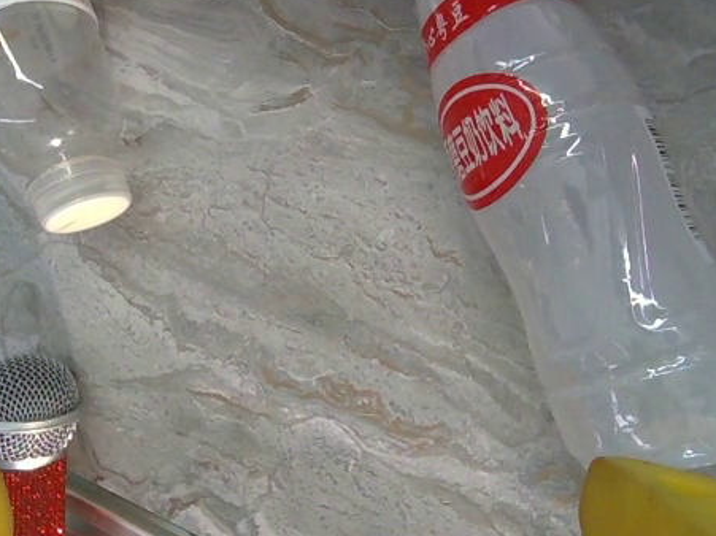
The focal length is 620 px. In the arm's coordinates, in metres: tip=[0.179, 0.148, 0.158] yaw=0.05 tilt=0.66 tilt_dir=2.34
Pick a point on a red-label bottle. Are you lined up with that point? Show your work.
Red-label bottle: at (558, 194)
Spot straight below the gripper: (480, 365)
Offset right in the picture ≈ 0.032 m
Offset up in the picture ≈ 0.052 m
Picture right, in the arm's axes = (cos(yaw), sin(yaw)) = (cos(0.05), sin(0.05)) = (0.999, 0.050)
Picture up, in the arm's axes = (-sin(yaw), cos(yaw)) = (-0.050, 0.999)
Move = offset right · picture right + offset up · picture up = 0.032 · (0.999, 0.050) + 0.052 · (-0.050, 0.999) = (0.029, 0.054) m
Target = tip + move = (0.179, 0.148) + (0.029, 0.054) = (0.208, 0.202) m
Length of the move = √(0.029² + 0.054²) = 0.061 m
Lined up (within 0.02 m)? 0.061 ≥ 0.02, so no
